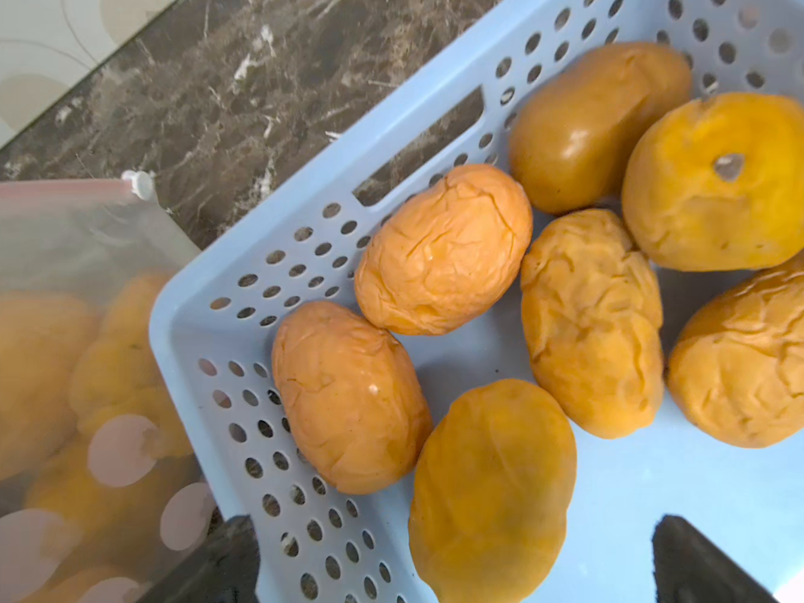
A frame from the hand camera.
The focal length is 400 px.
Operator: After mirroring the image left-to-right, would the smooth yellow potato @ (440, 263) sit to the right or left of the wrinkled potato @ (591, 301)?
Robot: right
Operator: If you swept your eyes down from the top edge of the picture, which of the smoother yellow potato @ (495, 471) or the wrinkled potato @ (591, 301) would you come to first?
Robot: the wrinkled potato
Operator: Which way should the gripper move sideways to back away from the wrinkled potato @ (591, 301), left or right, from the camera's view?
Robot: left
